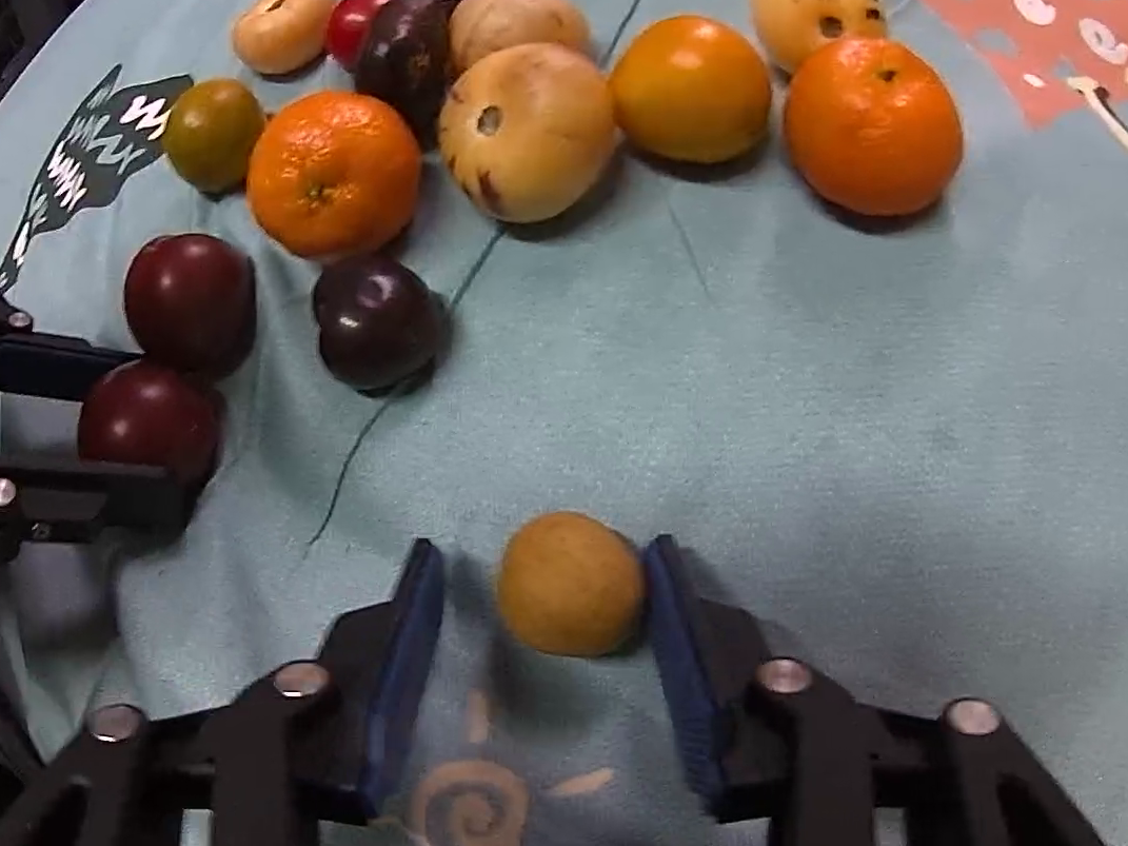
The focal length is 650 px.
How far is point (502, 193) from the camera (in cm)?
14.5
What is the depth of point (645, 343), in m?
0.143
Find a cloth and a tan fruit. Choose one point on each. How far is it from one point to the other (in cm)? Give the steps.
Cloth: pixel (869, 390), depth ≈ 12.5 cm
Tan fruit: pixel (570, 584), depth ≈ 10.8 cm
Offset across the image ≈ 7.2 cm
Depth offset = 12.5 - 10.8 = 1.7 cm
Total distance = √(offset across the image² + depth offset²) = √(7.2² + 1.7²) = 7.4 cm
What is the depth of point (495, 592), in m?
0.129
